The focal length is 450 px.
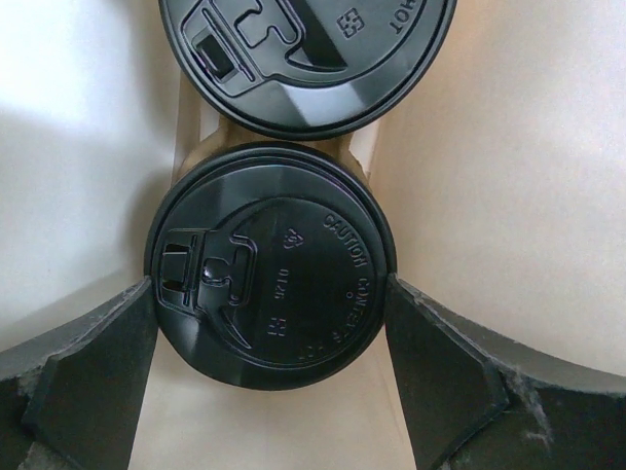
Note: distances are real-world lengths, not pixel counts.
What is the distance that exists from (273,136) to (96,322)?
7.0 centimetres

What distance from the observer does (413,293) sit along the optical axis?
0.420 feet

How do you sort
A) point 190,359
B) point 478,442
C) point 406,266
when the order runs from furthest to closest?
point 406,266, point 190,359, point 478,442

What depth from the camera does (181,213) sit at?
13.1cm

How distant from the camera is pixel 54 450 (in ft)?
0.243

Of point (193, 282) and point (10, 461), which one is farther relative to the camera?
point (193, 282)

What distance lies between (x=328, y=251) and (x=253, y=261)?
0.023m

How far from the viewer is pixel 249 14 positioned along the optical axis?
0.119 meters

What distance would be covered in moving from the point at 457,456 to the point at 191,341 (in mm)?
83

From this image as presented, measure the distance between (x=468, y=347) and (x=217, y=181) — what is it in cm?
8.0

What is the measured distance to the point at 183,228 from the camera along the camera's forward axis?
0.433ft

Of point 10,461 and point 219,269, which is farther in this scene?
point 219,269

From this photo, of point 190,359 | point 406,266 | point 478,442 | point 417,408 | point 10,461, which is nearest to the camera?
point 10,461

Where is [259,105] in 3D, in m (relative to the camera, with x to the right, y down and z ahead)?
(-0.015, -0.037, 0.126)

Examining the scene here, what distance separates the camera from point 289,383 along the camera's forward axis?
146 mm

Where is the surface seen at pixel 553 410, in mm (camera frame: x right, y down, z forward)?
(32, 24, 62)

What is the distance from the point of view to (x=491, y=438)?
7.9 cm

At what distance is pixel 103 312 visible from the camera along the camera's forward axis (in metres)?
0.105

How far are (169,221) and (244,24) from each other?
6.0 centimetres

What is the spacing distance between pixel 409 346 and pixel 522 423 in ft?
0.177

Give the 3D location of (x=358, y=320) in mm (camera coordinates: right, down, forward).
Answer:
(14, 27, 140)

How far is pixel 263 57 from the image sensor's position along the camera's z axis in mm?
122

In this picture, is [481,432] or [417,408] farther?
[417,408]
